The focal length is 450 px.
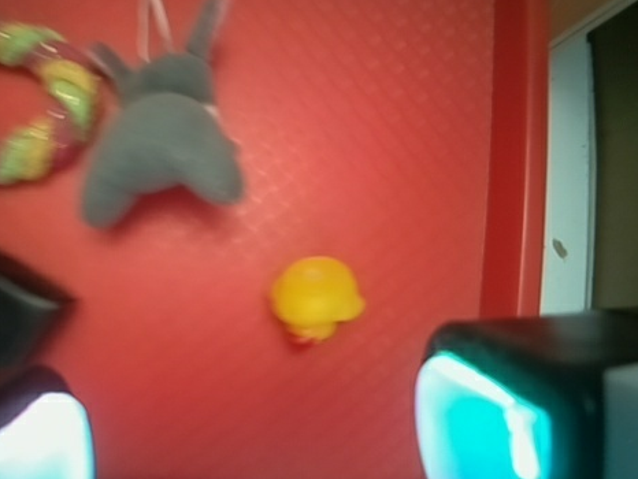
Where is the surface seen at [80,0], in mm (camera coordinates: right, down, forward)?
(-106, -108, 185)

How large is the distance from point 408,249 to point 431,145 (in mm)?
51

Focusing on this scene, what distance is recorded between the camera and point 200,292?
0.619 feet

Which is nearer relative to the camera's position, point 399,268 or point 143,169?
point 143,169

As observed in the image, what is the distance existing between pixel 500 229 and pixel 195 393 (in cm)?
15.5

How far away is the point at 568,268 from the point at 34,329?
0.243 meters

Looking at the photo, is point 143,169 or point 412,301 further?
point 412,301

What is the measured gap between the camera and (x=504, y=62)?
22.7 centimetres

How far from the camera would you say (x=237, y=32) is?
0.203 m

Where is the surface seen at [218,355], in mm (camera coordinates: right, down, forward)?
(-42, 49, 188)

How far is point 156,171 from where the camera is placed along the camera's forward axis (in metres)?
0.149

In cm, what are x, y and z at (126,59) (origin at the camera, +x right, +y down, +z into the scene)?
(-8.4, -8.0, 18.8)

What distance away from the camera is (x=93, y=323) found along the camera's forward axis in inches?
6.93

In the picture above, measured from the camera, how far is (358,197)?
21.0cm

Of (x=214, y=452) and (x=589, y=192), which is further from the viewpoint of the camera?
(x=589, y=192)

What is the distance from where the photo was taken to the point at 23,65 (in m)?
0.173

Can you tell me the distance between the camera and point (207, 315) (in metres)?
0.189

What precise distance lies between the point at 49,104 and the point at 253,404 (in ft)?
0.510

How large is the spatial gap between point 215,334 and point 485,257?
0.129 meters

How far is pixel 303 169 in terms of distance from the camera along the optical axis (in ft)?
0.672

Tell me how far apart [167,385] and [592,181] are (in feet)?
0.745
